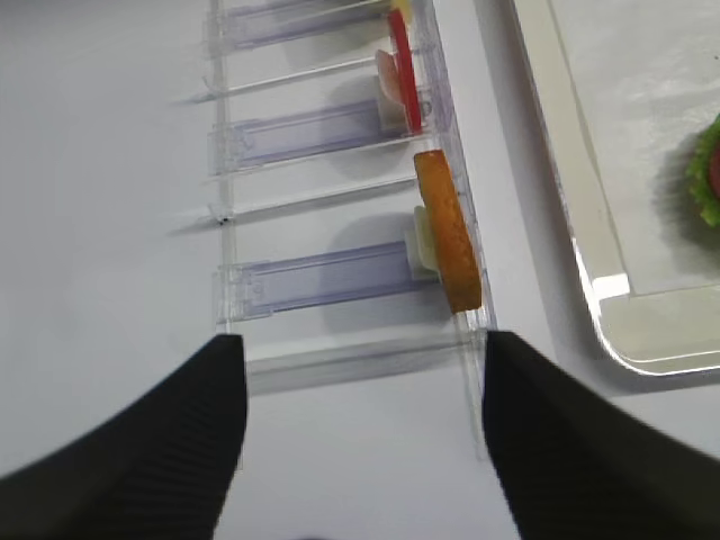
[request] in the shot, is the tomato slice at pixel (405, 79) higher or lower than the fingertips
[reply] Higher.
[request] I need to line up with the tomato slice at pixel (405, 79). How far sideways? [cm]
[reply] Right: 2.9 centimeters.
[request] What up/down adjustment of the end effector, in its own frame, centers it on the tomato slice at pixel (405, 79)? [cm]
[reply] Up: 4.0 centimeters.
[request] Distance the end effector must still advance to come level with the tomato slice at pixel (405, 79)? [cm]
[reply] About 26.0 centimeters.
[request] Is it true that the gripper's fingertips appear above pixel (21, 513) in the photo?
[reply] Yes.
